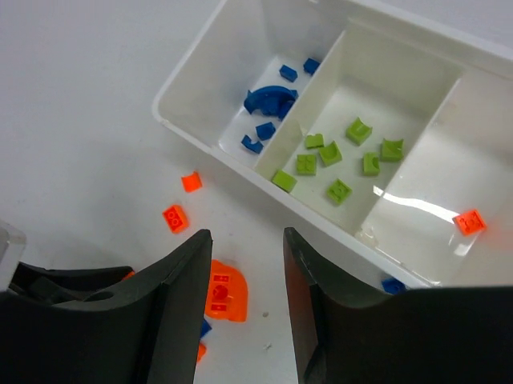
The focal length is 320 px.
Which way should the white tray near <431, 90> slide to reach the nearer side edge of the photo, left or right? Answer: right
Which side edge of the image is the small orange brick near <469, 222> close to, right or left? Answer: right
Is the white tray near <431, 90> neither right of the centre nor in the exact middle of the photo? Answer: no
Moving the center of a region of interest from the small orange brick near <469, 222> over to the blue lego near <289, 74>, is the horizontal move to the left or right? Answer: left
